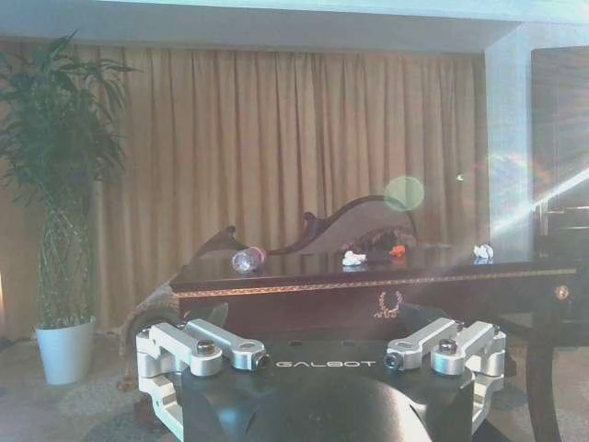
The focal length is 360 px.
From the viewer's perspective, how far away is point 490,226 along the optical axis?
297.1cm

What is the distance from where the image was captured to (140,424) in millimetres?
1699

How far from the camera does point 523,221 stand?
2592mm

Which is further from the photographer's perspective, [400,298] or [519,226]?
[519,226]

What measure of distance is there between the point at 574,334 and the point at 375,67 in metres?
2.589

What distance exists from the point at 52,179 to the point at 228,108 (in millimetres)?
1432

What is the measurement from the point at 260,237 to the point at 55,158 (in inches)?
61.49

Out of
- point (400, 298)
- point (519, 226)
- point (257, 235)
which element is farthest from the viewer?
point (257, 235)

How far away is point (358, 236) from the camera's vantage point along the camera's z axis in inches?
101.08

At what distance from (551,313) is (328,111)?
248.2 centimetres

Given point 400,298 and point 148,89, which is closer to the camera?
point 400,298

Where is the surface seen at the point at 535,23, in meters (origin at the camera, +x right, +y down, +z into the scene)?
(1.658, -1.405, 2.492)

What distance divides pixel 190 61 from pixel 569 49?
2.761 metres

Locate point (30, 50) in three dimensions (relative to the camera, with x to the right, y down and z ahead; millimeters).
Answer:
(-1965, -1299, 2651)

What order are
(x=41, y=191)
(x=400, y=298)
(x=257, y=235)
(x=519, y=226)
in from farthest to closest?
(x=257, y=235) → (x=519, y=226) → (x=41, y=191) → (x=400, y=298)

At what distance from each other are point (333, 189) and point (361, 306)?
2.262m

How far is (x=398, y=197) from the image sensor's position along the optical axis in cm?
322.8

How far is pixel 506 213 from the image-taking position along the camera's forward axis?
2.757 m

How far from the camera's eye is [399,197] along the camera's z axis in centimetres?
324.0

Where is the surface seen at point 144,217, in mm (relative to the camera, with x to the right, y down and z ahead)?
(-1243, -65, 2940)

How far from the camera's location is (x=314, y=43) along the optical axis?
2.914 metres

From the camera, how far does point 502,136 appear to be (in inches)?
109.01

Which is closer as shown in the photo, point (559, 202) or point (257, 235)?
point (559, 202)
